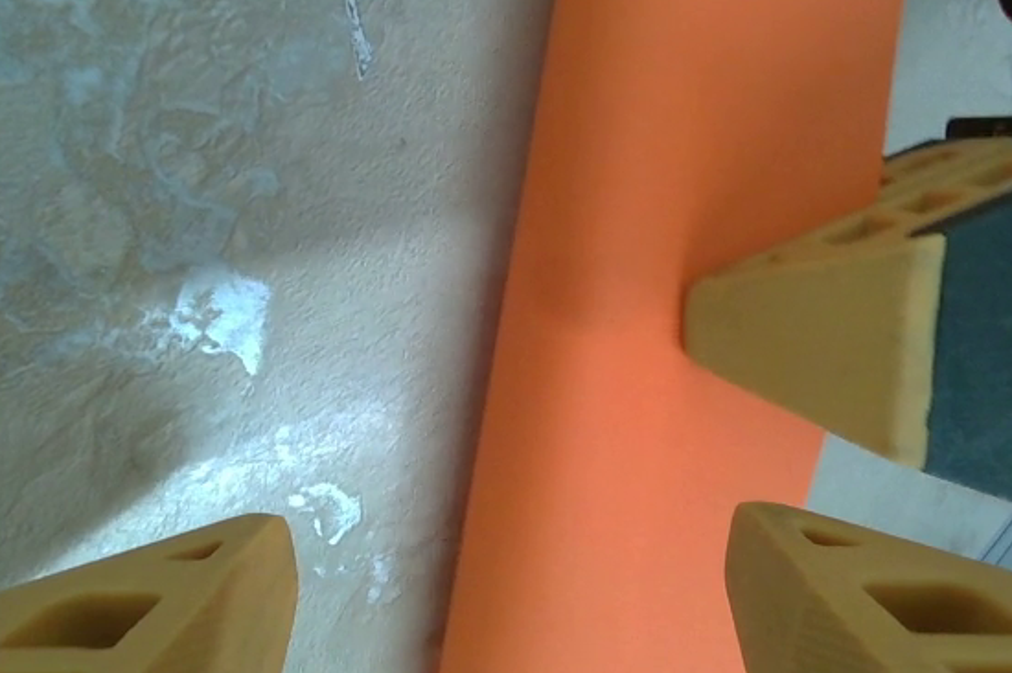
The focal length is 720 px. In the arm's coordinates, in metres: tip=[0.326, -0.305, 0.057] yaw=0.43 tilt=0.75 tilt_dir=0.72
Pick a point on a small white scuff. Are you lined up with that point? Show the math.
Small white scuff: pixel (365, 56)
Going straight down, the gripper lands at: (353, 434)
Offset right in the image ≈ 0.004 m
Offset up in the image ≈ 0.061 m
Image right, in the arm's axes = (cos(yaw), sin(yaw)) = (cos(0.43), sin(0.43)) = (0.909, 0.417)
Image up, in the arm's axes = (-sin(yaw), cos(yaw)) = (-0.417, 0.909)
Move = offset right × image right + offset up × image up = 0.004 × (0.909, 0.417) + 0.061 × (-0.417, 0.909) = (-0.022, 0.057) m
Target = tip + move = (0.326, -0.305) + (-0.022, 0.057) = (0.304, -0.248) m
Length of the move = √((-0.022)² + 0.057²) = 0.061 m
Lined up (within 0.02 m)? 0.061 ≥ 0.02, so no
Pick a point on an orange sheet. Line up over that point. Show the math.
Orange sheet: pixel (713, 120)
Going straight down, the gripper lands at: (353, 434)
Offset right in the image ≈ 0.051 m
Offset up in the image ≈ 0.051 m
Image right, in the arm's axes = (cos(yaw), sin(yaw)) = (cos(0.43), sin(0.43)) = (0.909, 0.417)
Image up, in the arm's axes = (-sin(yaw), cos(yaw)) = (-0.417, 0.909)
Move = offset right × image right + offset up × image up = 0.051 × (0.909, 0.417) + 0.051 × (-0.417, 0.909) = (0.025, 0.068) m
Target = tip + move = (0.326, -0.305) + (0.025, 0.068) = (0.351, -0.237) m
Length of the move = √(0.025² + 0.068²) = 0.072 m
Lined up before moving (within 0.02 m)? 0.072 ≥ 0.02, so no
